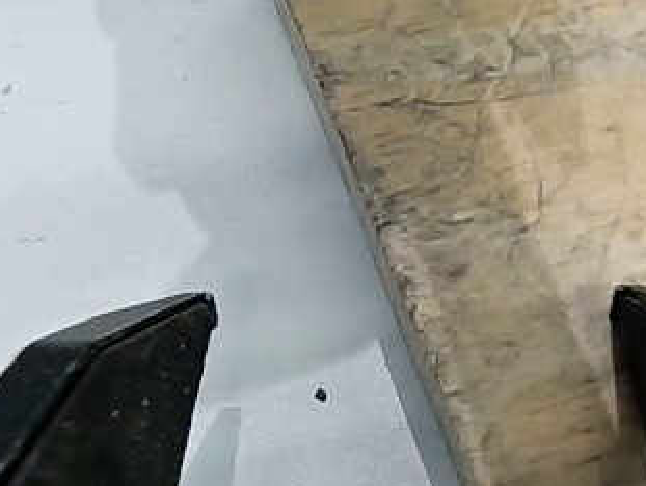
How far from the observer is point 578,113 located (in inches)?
4.19

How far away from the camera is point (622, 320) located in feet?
0.289

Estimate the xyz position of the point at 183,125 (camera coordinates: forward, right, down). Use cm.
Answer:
(14.2, -2.9, -2.5)

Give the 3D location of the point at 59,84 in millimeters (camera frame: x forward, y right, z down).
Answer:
(153, -58, -35)

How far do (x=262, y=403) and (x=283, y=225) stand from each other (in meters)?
0.035

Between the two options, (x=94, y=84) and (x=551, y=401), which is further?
(x=94, y=84)

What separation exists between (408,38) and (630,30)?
0.041 m

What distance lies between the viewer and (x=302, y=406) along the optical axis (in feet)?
0.363

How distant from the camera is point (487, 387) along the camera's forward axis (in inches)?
3.57

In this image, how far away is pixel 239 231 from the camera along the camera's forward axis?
12.8 cm

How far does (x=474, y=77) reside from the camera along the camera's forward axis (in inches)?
4.42

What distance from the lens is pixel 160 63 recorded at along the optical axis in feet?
0.491

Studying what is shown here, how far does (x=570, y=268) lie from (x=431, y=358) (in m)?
0.026

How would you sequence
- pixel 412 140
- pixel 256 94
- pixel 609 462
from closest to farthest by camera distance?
1. pixel 609 462
2. pixel 412 140
3. pixel 256 94

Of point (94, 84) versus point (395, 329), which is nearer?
point (395, 329)

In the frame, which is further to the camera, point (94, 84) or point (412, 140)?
point (94, 84)

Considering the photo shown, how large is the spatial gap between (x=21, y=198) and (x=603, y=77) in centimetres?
11.8

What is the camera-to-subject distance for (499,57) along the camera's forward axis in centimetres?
11.3

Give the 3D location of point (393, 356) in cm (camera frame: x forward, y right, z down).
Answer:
(11.0, 1.2, 2.0)

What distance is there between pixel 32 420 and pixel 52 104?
0.103 meters

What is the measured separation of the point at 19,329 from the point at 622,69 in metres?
0.122

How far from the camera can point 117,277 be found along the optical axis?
0.426 feet

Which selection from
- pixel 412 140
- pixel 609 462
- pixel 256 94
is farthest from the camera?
pixel 256 94
